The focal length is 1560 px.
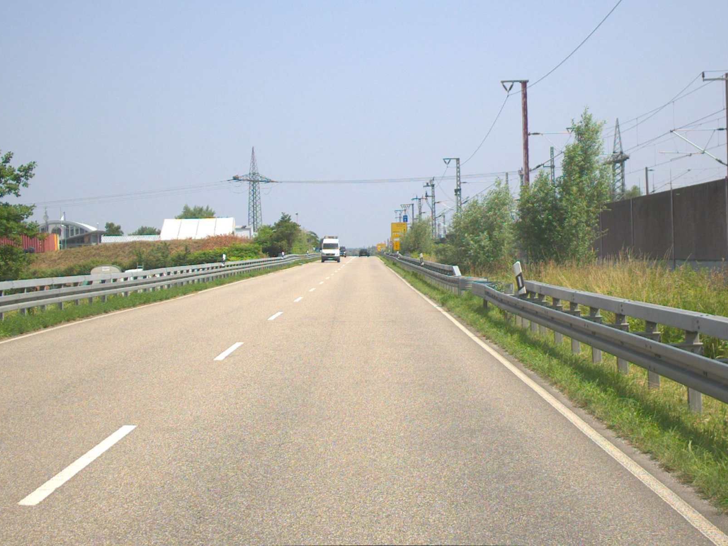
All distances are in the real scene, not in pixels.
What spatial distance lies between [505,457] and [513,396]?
476 cm

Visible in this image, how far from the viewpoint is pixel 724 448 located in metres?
11.5

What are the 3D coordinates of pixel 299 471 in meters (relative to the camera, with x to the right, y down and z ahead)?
(-0.44, 1.34, 10.66)

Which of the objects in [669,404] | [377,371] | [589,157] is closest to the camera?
[669,404]

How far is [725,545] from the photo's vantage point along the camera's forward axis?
8.10 meters

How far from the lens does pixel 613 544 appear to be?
26.6 ft

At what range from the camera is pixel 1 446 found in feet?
39.6

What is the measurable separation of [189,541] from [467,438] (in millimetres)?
4707

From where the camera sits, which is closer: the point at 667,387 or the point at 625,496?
the point at 625,496

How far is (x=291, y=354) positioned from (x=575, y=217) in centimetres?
3074

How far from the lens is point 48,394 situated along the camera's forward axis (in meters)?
16.3

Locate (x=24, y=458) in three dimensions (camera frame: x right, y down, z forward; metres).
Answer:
(-2.47, 1.35, 11.40)

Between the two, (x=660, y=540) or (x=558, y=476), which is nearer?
(x=660, y=540)

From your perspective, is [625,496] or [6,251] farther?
[6,251]

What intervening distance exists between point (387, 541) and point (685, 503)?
2.18 m

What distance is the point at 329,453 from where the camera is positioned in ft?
38.2

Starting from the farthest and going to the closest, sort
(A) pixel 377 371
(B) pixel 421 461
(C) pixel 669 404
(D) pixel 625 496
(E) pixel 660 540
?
1. (A) pixel 377 371
2. (C) pixel 669 404
3. (B) pixel 421 461
4. (D) pixel 625 496
5. (E) pixel 660 540

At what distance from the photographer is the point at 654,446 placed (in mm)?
11856

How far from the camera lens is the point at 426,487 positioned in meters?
10.1

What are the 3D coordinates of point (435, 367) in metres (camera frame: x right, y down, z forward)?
(0.92, 1.21, 20.07)

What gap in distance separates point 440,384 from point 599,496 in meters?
8.02

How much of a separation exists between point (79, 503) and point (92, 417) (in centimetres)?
485

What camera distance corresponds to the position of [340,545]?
8125 millimetres
